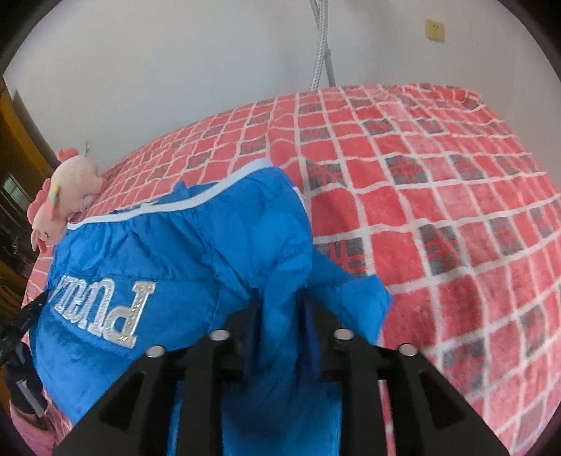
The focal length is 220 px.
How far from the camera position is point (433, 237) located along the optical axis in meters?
0.146

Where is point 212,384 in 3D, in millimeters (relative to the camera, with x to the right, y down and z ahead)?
(-21, 45, 52)

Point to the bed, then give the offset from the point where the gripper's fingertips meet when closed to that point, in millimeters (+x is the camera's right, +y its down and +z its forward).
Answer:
[456, 210], offset (167, -62, 23)

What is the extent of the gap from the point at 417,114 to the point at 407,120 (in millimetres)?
39

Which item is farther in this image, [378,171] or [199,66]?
[199,66]

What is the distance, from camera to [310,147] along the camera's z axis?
0.819 ft

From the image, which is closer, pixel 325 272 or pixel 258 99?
pixel 325 272

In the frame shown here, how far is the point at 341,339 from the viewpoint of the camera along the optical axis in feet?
0.241

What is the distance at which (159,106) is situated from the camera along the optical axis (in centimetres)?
73.1

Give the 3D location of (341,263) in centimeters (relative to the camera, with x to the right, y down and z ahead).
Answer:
(4.7, 2.0, 15.9)

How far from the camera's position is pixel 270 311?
0.370 feet

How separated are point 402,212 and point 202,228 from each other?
172 mm

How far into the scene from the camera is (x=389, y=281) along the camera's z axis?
0.461 ft

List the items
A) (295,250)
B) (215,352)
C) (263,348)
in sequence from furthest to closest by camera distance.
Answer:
(295,250) → (263,348) → (215,352)

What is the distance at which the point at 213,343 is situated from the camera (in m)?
0.071

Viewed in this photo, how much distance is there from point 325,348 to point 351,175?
179 mm

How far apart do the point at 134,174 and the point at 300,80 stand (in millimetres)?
666

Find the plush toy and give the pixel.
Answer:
(67, 196)

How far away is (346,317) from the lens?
104 mm
